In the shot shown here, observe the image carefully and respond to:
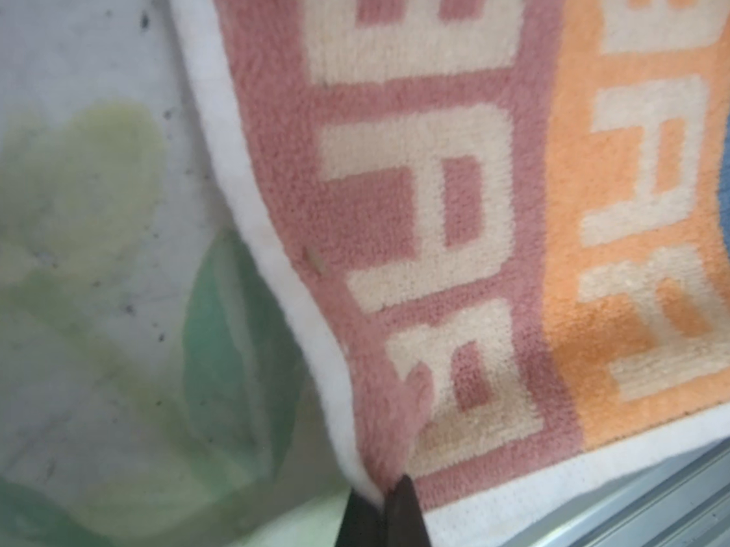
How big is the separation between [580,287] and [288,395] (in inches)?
2.90

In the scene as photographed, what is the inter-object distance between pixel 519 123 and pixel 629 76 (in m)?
0.029

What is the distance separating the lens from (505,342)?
0.104m

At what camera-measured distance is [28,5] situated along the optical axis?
0.061 meters

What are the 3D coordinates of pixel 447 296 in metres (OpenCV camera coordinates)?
(0.018, 0.005, 0.097)

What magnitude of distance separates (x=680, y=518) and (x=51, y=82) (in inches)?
9.86

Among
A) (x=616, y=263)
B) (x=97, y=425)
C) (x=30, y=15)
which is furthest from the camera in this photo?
(x=616, y=263)

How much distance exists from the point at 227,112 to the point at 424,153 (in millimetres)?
36

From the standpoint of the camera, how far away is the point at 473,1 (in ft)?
0.249

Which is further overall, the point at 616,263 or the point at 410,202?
the point at 616,263

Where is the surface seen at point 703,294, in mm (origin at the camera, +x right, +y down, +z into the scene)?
(89, 5, 111)

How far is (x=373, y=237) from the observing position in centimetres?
8.7

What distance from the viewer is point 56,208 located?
70 millimetres

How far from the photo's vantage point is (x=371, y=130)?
0.080 meters

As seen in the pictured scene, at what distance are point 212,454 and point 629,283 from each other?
10.5cm

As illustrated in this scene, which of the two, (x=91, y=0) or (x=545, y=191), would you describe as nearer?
(x=91, y=0)

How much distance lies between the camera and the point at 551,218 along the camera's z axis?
0.321ft

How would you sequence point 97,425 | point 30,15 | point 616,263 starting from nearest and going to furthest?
point 30,15, point 97,425, point 616,263

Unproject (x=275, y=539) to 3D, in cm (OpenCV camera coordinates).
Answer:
(-2.1, 5.8, 10.6)

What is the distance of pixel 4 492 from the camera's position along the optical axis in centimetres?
8.1

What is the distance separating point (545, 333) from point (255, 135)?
79 mm

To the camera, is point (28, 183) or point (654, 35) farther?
point (654, 35)

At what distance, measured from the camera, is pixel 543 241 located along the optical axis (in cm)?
9.9
